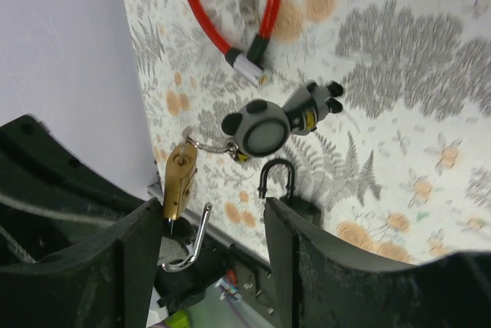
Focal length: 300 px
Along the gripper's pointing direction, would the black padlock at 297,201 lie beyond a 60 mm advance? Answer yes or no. Yes.
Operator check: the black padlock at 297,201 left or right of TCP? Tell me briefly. Hmm, right.
